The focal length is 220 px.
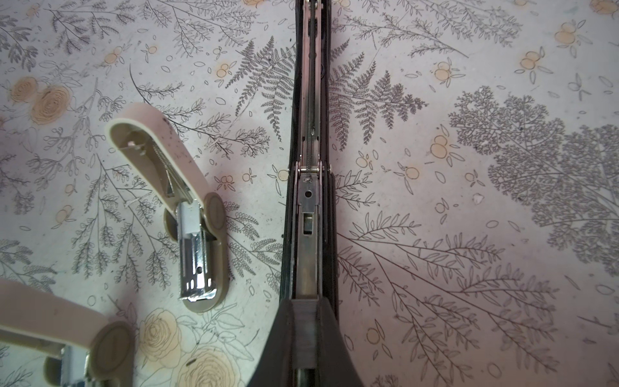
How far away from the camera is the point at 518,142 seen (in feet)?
0.477

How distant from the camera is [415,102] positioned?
16.1 centimetres

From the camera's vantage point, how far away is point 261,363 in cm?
6.2

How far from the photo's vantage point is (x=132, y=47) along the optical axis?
0.683ft

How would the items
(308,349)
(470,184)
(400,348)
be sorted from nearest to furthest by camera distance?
(308,349)
(400,348)
(470,184)

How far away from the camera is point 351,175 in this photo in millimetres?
151

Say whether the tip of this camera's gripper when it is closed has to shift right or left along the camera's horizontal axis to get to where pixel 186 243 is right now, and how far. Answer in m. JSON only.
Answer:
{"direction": "left", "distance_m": 0.070}

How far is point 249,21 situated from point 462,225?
234mm

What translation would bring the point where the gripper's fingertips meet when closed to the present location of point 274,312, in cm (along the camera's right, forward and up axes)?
(-1.8, 3.7, -2.0)

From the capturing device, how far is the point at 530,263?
4.93 inches

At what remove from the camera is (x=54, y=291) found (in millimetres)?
150

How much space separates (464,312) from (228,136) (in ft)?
0.618

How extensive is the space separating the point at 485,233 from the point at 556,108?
10.1 centimetres

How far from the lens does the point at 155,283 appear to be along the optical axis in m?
0.144

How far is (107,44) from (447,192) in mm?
325

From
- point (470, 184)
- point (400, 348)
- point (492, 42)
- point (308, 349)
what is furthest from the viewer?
point (492, 42)

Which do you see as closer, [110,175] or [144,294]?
[144,294]

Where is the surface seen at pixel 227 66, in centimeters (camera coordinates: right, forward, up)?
(-6.9, 19.0, 9.9)

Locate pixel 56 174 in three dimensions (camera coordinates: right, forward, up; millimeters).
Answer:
(-204, 177, 10)

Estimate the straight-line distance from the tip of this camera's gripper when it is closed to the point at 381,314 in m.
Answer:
0.058

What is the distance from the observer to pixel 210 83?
186 millimetres

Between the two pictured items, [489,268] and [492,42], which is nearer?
[489,268]

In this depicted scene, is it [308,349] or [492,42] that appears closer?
[308,349]

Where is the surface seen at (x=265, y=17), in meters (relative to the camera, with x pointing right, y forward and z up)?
(-0.038, 0.201, 0.148)

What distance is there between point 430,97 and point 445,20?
72mm

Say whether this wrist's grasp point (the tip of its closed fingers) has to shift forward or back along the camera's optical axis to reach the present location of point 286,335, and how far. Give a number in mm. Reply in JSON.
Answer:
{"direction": "back", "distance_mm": 23}

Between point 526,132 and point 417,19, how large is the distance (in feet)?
0.385
